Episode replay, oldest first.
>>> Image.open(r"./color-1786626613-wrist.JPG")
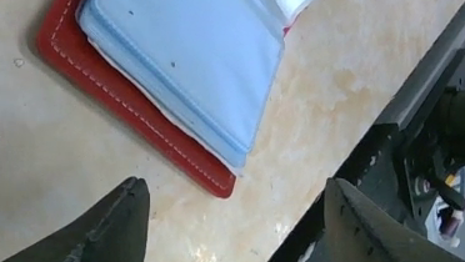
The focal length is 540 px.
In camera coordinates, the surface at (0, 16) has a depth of 0.144 m.
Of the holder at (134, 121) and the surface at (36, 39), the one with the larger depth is the holder at (134, 121).
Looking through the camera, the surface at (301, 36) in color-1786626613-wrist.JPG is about 0.273 m away.
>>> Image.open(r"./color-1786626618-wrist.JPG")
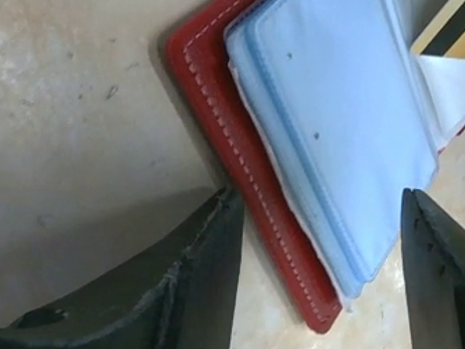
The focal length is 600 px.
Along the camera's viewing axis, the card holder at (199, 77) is 0.136 m out.
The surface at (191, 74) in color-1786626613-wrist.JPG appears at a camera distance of 0.192 m.
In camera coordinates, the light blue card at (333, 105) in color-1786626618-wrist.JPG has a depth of 0.165 m.
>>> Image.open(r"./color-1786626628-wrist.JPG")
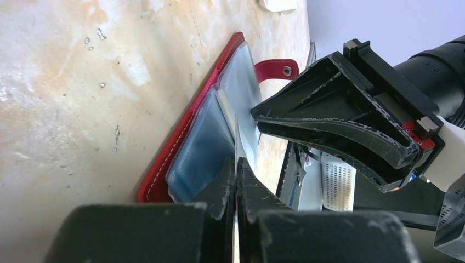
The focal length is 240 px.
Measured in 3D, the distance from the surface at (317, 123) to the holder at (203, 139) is 0.089 m.
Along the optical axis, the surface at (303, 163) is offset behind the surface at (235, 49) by 0.277 m.
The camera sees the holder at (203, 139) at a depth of 0.137 m.
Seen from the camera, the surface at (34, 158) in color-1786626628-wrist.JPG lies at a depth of 0.070 m.
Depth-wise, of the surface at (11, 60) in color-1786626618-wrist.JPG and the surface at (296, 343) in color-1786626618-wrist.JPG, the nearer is the surface at (11, 60) in color-1786626618-wrist.JPG.
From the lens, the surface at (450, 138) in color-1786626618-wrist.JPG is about 0.225 m away.
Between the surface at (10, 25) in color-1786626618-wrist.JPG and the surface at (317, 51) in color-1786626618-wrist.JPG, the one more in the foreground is the surface at (10, 25) in color-1786626618-wrist.JPG.
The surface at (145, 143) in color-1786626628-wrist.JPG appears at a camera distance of 0.110 m.
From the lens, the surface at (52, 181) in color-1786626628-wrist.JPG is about 0.075 m away.
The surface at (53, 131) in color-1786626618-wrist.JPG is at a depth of 0.123 m.
